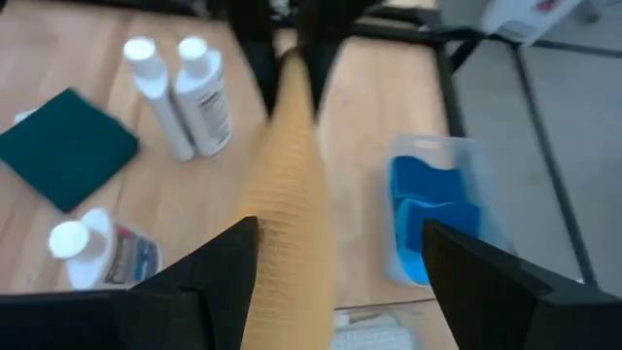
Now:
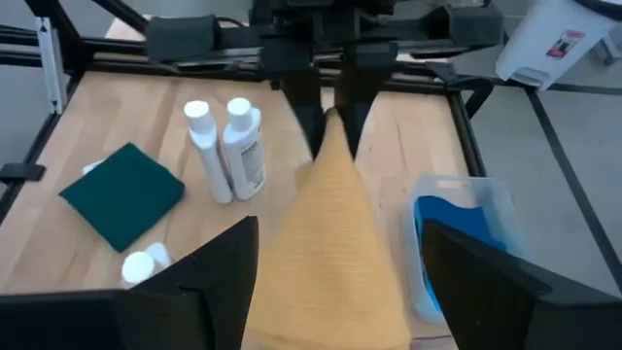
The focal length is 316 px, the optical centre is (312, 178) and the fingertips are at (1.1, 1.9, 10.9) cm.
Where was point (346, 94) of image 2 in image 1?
[309, 33]
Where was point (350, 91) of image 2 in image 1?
[314, 29]
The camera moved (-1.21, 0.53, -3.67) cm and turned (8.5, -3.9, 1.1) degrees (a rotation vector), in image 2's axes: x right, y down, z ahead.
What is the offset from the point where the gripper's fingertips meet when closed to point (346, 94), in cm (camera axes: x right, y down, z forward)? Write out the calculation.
In image 1: (309, 33)
Lens distortion: small
Corrected for the turn = (309, 33) rotated by (-8.5, 3.9, -1.1) degrees = (328, 86)
Disparity in x = 328 − 346 = -18 px
Pixels from centre = 328 − 312 = 16 px
Depth = (focal length × move right − pixels from centre × move ahead) ÷ disparity = (316 × (-1.21) − 16 × (-3.67)) ÷ (-18) = (-382.36 − (-58.72)) ÷ (-18) = -323.64 ÷ (-18) = 18.0 cm
Right of the camera = (x − centre x) × depth ÷ focal length = (346 − 312) × 18.0 ÷ 316 = 1.9 cm
Down from the camera = (y − centre y) × depth ÷ focal length = (94 − 178) × 18.0 ÷ 316 = -4.8 cm
Offset = (right, down, depth) − fingertips = (1.9, -4.8, 18.0) − (1.1, 1.9, 10.9) = (0.8, -6.7, 7.1) cm
Would the fingertips close on that exact spot? no
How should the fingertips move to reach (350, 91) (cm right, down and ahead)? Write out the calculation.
In image 1: (314, 29)
Lens distortion: small
Corrected for the turn = (314, 29) rotated by (-8.5, 3.9, -1.1) degrees = (333, 82)
Disparity in x = 333 − 350 = -17 px
Pixels from centre = 333 − 312 = 21 px
Depth = (focal length × move right − pixels from centre × move ahead) ÷ disparity = (316 × (-1.21) − 21 × (-3.67)) ÷ (-17) = (-382.36 − (-77.07)) ÷ (-17) = -305.29 ÷ (-17) = 18.0 cm
Right of the camera = (x − centre x) × depth ÷ focal length = (350 − 312) × 18.0 ÷ 316 = 2.2 cm
Down from the camera = (y − centre y) × depth ÷ focal length = (91 − 178) × 18.0 ÷ 316 = -5.0 cm
Offset = (right, down, depth) − fingertips = (2.2, -5.0, 18.0) − (1.1, 1.9, 10.9) = (1.1, -6.9, 7.1) cm
Would the fingertips close on that exact spot? no
